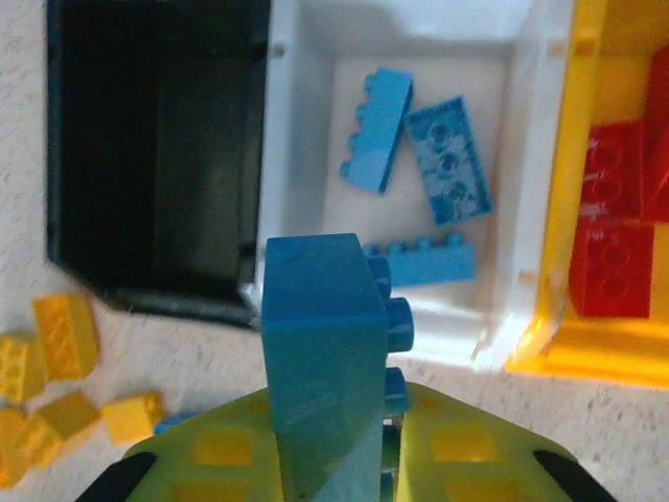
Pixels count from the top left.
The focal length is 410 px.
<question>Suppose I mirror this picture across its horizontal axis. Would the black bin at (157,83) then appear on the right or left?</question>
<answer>left</answer>
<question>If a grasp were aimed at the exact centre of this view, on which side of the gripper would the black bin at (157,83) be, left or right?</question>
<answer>left</answer>
